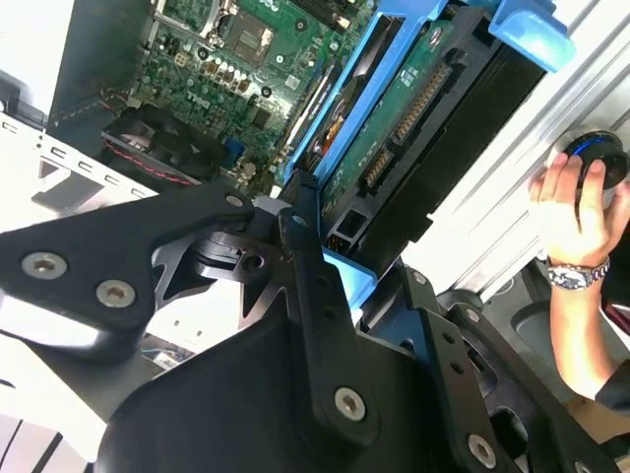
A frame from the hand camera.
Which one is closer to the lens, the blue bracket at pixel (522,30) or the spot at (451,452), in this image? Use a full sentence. In this photo, of the blue bracket at pixel (522,30) and the spot at (451,452), the one closer to the camera is the spot at (451,452).
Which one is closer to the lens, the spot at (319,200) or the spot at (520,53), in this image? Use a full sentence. In this photo, of the spot at (319,200) and the spot at (520,53), the one closer to the camera is the spot at (520,53).
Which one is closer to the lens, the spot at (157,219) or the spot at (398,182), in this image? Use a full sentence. In this photo, of the spot at (157,219) and the spot at (398,182), the one closer to the camera is the spot at (157,219).
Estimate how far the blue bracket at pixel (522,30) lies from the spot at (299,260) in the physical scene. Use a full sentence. The vector from the spot at (299,260) to the blue bracket at pixel (522,30) has a length of 76 mm.
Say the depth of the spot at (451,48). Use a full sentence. The camera's distance to the spot at (451,48) comes out to 104 mm.
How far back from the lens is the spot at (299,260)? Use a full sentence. The distance between the lens and the spot at (299,260) is 94 mm.
